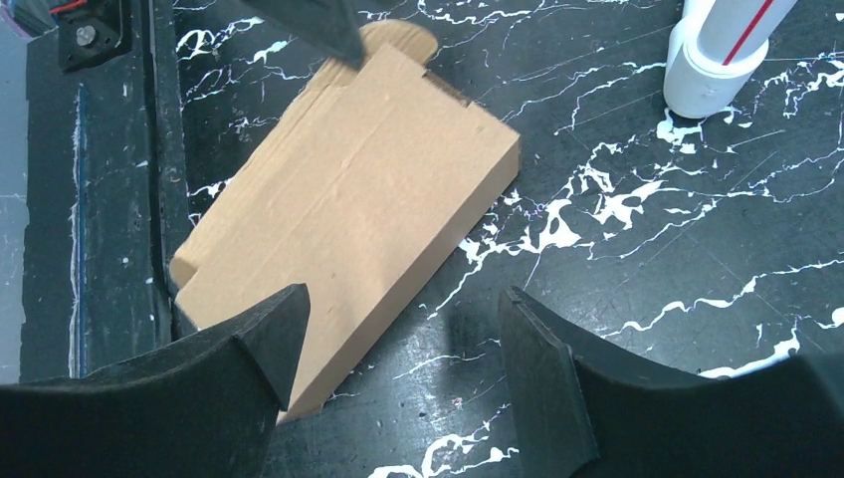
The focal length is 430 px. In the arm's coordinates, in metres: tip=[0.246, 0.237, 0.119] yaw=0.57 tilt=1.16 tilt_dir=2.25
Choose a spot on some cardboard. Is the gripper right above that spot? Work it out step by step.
Cardboard: at (352, 223)
Where the gripper would land: (452, 321)
Error right in the image ~ -0.039 m
Error up in the image ~ 0.045 m
Image right, in the arm's axes = (cos(yaw), sin(yaw)) = (cos(0.57), sin(0.57)) = (0.842, 0.540)
Image up, in the arm's axes = (-sin(yaw), cos(yaw)) = (-0.540, 0.842)
Move = error right * image right + error up * image up = -0.039 * (0.842, 0.540) + 0.045 * (-0.540, 0.842) = (-0.057, 0.017) m
New position = tip + move = (0.246, 0.237) + (-0.057, 0.017) = (0.189, 0.254) m
Distance to move = sqrt((-0.057)**2 + 0.017**2) = 0.059 m
Lined up (within 0.02 m)? 0.059 >= 0.02, so no
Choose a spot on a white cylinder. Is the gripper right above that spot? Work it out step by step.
White cylinder: at (742, 20)
Where the gripper would land: (452, 321)
Error right in the image ~ 0.131 m
Error up in the image ~ 0.100 m
Image right, in the arm's axes = (cos(yaw), sin(yaw)) = (cos(0.57), sin(0.57)) = (0.842, 0.540)
Image up, in the arm's axes = (-sin(yaw), cos(yaw)) = (-0.540, 0.842)
Move = error right * image right + error up * image up = 0.131 * (0.842, 0.540) + 0.100 * (-0.540, 0.842) = (0.056, 0.155) m
New position = tip + move = (0.246, 0.237) + (0.056, 0.155) = (0.302, 0.392) m
Distance to move = sqrt(0.056**2 + 0.155**2) = 0.165 m
Lined up (within 0.02 m)? 0.165 >= 0.02, so no
